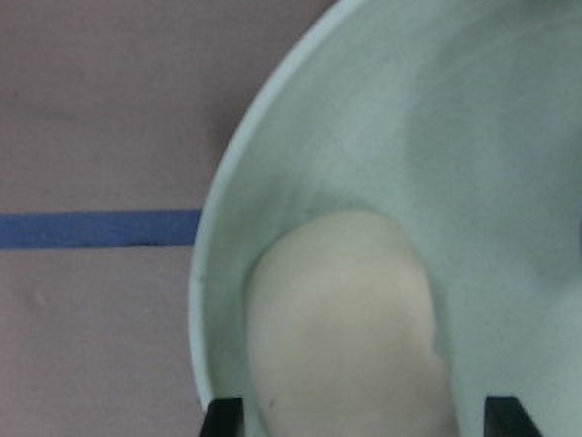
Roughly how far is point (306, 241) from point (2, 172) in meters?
0.079

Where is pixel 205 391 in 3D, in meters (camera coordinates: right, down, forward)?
(-0.020, 0.040, 0.163)

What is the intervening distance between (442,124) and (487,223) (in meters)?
0.028

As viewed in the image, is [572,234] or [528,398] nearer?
[572,234]

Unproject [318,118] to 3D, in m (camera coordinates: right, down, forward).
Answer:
(0.006, -0.022, 0.149)

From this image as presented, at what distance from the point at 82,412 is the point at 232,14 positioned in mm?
122

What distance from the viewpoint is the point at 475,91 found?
15.1 cm

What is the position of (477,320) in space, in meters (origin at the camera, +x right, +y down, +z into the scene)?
(0.047, 0.026, 0.177)

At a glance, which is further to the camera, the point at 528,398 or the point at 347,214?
the point at 528,398

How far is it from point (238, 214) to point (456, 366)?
0.075m

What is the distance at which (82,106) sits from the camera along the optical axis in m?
0.164

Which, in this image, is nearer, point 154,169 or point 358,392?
point 358,392

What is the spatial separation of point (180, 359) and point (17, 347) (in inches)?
1.77

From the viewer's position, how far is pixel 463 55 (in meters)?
0.147

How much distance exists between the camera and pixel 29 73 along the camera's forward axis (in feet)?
0.531

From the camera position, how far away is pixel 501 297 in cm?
17.4

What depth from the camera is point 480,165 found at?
6.27 inches

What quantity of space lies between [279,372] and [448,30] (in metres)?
0.080

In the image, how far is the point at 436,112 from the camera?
0.504 feet

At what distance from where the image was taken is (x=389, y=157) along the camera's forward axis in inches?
6.26

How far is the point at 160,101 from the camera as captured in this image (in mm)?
162
